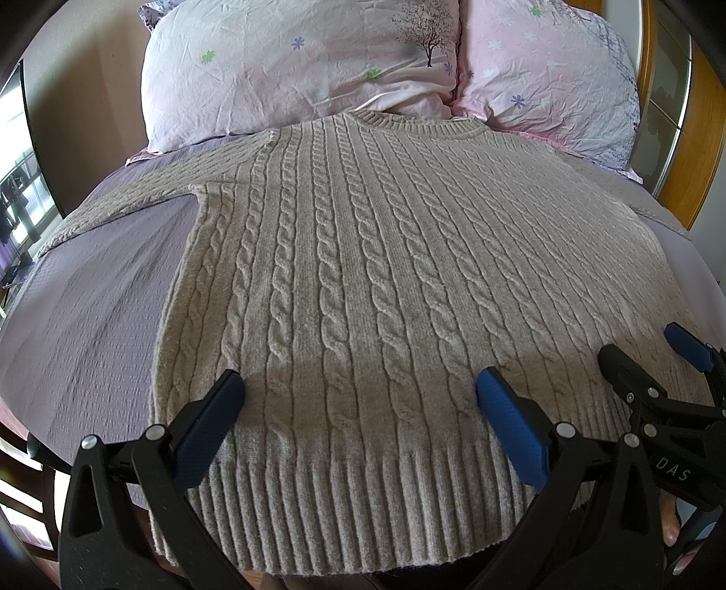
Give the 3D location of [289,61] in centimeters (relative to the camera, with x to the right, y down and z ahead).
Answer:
(-10.1, -33.1, 27.9)

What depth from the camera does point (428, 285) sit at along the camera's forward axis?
152 mm

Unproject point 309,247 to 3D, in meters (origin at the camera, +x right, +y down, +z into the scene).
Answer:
(-0.032, -0.031, 0.171)

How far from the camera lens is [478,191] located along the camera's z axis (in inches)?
8.89

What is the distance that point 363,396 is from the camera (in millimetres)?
112

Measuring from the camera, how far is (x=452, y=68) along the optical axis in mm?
329

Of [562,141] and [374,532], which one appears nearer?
[374,532]

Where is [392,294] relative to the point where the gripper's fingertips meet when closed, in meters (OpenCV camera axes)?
(0.017, -0.036, 0.017)

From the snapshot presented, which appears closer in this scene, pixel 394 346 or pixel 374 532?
pixel 374 532

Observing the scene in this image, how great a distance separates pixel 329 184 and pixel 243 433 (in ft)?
0.659

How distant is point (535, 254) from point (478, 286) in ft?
0.214

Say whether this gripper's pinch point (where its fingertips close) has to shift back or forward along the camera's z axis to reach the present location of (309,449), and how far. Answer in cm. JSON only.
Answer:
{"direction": "back", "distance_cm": 3.3}

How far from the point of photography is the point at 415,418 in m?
0.106

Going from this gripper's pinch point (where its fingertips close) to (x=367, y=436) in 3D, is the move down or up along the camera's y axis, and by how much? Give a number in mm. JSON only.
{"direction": "down", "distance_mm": 21}

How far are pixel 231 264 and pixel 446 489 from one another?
0.167 meters

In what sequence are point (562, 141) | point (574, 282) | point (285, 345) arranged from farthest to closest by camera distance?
point (562, 141) → point (574, 282) → point (285, 345)

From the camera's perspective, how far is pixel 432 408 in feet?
0.355

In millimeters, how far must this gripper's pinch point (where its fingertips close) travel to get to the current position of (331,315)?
31

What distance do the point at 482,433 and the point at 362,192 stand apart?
0.190 m

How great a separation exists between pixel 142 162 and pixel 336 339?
0.526 m

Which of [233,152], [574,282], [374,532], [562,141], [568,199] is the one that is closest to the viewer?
[374,532]

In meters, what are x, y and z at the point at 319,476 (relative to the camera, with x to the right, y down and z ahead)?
(-0.016, 0.069, 0.090)

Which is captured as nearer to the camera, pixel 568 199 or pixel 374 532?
pixel 374 532

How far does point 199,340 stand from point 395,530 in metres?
0.126

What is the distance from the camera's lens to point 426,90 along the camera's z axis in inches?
12.93

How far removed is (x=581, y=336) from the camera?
12.7 cm

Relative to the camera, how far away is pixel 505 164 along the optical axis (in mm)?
277
